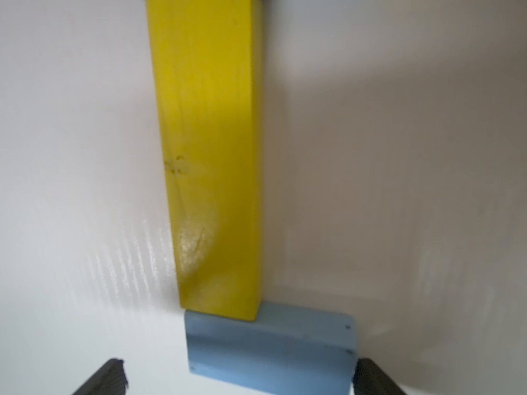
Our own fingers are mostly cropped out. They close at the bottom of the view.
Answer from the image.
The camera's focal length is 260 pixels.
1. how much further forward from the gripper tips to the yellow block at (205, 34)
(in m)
About 0.021 m
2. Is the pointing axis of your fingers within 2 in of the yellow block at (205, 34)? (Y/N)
N
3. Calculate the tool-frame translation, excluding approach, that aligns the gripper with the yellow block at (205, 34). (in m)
0.008 m left, 0.100 m up
